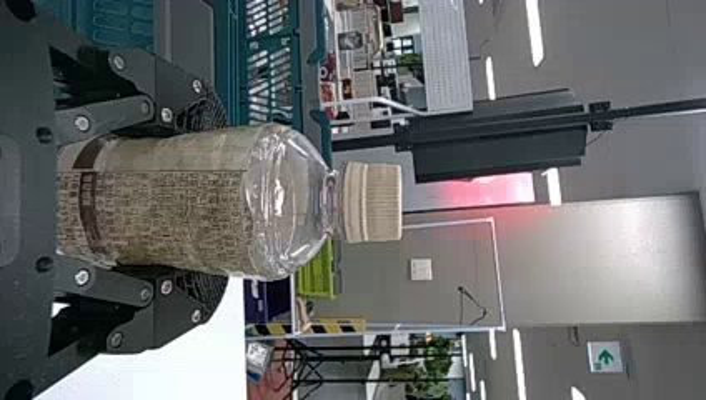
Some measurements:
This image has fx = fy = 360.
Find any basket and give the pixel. column 223, row 49
